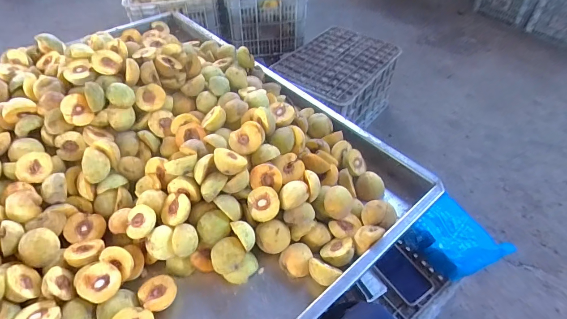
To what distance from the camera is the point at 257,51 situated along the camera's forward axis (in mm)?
1542

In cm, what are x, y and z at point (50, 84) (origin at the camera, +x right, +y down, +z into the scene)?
(-48.6, -15.6, 72.3)

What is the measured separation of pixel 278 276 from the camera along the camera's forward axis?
0.603 meters

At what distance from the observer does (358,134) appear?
803 mm

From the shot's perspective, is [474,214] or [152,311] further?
[474,214]

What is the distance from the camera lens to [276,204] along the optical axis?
614 millimetres

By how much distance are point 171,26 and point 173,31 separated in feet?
0.064

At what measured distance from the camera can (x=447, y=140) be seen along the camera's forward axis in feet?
4.682

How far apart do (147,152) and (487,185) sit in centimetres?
116.0

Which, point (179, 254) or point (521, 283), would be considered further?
point (521, 283)

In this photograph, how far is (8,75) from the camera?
80.7 centimetres

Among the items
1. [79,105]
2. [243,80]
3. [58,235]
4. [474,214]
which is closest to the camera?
[58,235]

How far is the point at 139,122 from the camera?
74.6 centimetres

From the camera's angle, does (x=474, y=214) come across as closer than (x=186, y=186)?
No

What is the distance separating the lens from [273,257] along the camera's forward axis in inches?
24.13

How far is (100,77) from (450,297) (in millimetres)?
1050

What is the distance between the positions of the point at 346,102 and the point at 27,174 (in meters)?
0.897

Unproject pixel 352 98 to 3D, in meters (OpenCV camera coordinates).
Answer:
(0.236, -0.209, 1.182)

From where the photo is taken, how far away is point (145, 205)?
0.610 m

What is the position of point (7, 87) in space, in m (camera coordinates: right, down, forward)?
(-0.598, -0.157, 0.752)

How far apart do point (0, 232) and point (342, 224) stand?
0.582 m

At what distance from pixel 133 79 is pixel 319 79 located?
26.67 inches

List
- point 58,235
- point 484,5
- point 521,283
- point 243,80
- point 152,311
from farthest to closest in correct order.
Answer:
1. point 484,5
2. point 521,283
3. point 243,80
4. point 58,235
5. point 152,311
